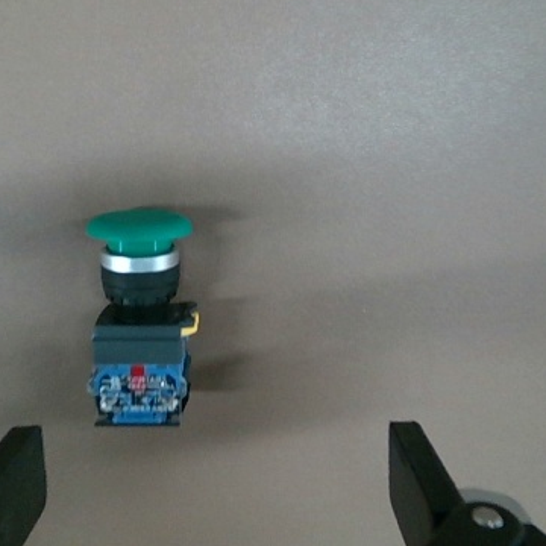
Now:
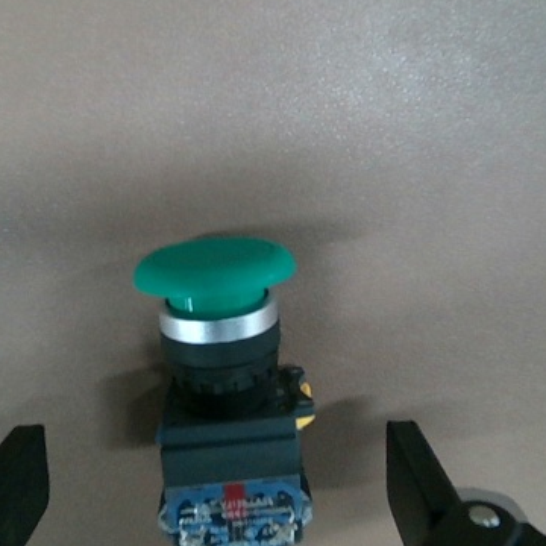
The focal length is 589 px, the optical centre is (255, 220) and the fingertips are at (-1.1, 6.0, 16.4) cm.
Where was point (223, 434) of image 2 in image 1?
[134, 333]
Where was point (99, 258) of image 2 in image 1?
[64, 217]
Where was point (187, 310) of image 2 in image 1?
[118, 250]
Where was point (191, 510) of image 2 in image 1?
[109, 380]
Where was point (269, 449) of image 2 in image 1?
[163, 346]
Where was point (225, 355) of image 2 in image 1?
[139, 281]
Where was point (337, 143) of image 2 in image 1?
[235, 155]
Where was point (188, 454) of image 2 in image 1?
[110, 344]
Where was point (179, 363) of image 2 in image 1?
[109, 284]
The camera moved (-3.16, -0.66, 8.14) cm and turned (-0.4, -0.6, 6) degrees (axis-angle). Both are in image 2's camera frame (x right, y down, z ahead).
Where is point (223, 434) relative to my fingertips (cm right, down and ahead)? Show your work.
Same point in image 1: (134, 333)
Lens distortion: small
With the camera's turn undone = (134, 333) rotated by (0.4, 0.6, -6) degrees = (153, 340)
Disparity in y = 340 - 434 = -94 px
Pixels from centre = 340 - 220 = 120 px
Depth = (focal length * move down - pixels from centre * move ahead) / disparity = (589 * (-0.66) - 120 * 8.14) / (-94) = (-388.74 - 976.8) / (-94) = -1365.54 / (-94) = 14.5 cm
Right of the camera = (x - centre x) * depth / focal length = (223 - 255) * 14.5 / 589 = -0.8 cm
Down from the camera = (y - centre y) * depth / focal length = (434 - 220) * 14.5 / 589 = 5.3 cm
From the fingertips = (right, down, depth) - fingertips = (-0.8, 5.3, 14.5) - (-1.1, 6.0, 16.4) = (0.3, -0.7, -1.9) cm
If I closed now, would that point be between the fingertips? yes
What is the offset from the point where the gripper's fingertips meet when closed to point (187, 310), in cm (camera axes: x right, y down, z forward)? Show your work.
Same point in image 1: (118, 250)
Lens distortion: small
With the camera's turn undone = (118, 250) rotated by (0.4, 0.6, -6) degrees = (128, 260)
Disparity in x = 128 - 187 = -59 px
Pixels from centre = 128 - 255 = -127 px
Depth = (focal length * move right - pixels from centre * move ahead) / disparity = (589 * (-3.16) - (-127) * 8.14) / (-59) = (-1861.24 - (-1033.78)) / (-59) = -827.46 / (-59) = 14.0 cm
Right of the camera = (x - centre x) * depth / focal length = (187 - 255) * 14.0 / 589 = -1.6 cm
Down from the camera = (y - centre y) * depth / focal length = (310 - 220) * 14.0 / 589 = 2.1 cm
From the fingertips = (right, down, depth) - fingertips = (-1.6, 2.1, 14.0) - (-1.1, 6.0, 16.4) = (-0.5, -3.9, -2.4) cm
If I closed now, would that point be between the fingertips? no
